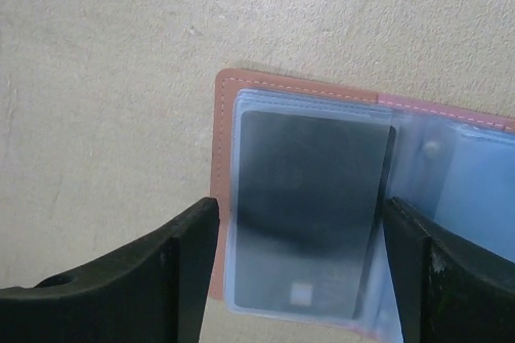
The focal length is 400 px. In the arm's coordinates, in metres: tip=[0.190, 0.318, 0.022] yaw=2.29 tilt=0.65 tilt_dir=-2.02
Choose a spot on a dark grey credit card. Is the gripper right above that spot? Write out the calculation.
Dark grey credit card: pixel (311, 173)
Where the gripper would land: (303, 203)
Gap right in the image: about 0.003 m
Gap up in the image: about 0.013 m
Image right, in the arm's axes = (cos(yaw), sin(yaw)) = (cos(2.29), sin(2.29)) = (-0.659, 0.752)
Image up, in the arm's axes = (-sin(yaw), cos(yaw)) = (-0.752, -0.659)
Move = gap right * image right + gap up * image up = 0.003 * (-0.659, 0.752) + 0.013 * (-0.752, -0.659) = (-0.012, -0.006) m
New position = tip + move = (0.190, 0.318) + (-0.012, -0.006) = (0.178, 0.312) m
Length of the move = sqrt((-0.012)^2 + (-0.006)^2) = 0.013 m
Lined up (within 0.02 m)? 0.013 < 0.02, so yes
